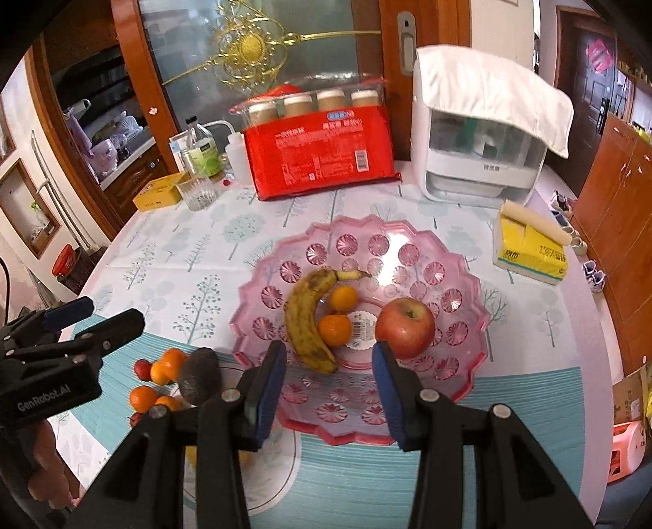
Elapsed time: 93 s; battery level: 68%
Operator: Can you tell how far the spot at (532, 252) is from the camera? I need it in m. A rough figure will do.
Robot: 0.29 meters
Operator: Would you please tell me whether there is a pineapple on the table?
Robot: No, there is no pineapple on the table.
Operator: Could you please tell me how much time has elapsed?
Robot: The elapsed time is 93 s.
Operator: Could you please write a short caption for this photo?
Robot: A gripper reaches toward a pink bowl of fruit on a table covered with a tree-patterned cloth.
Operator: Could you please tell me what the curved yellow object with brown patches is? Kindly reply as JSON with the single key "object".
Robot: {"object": "banana"}
